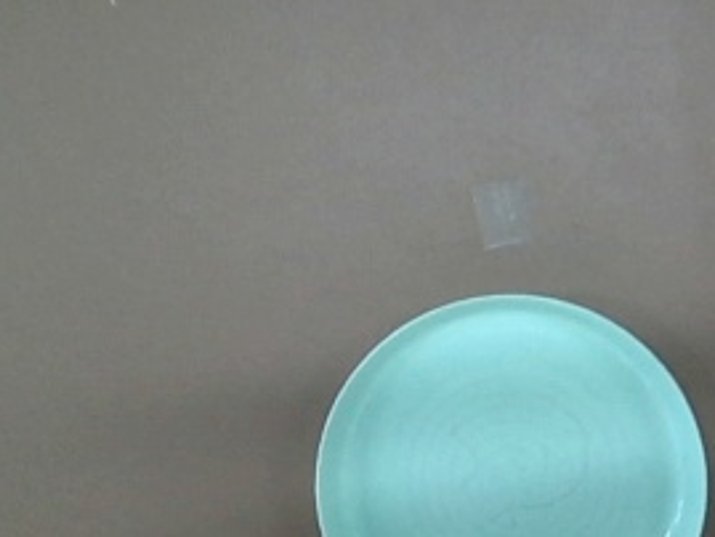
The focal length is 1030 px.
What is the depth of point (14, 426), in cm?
50.1
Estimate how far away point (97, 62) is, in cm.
48.7
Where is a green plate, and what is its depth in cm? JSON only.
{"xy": [514, 458], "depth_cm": 50.0}
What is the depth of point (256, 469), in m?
0.50
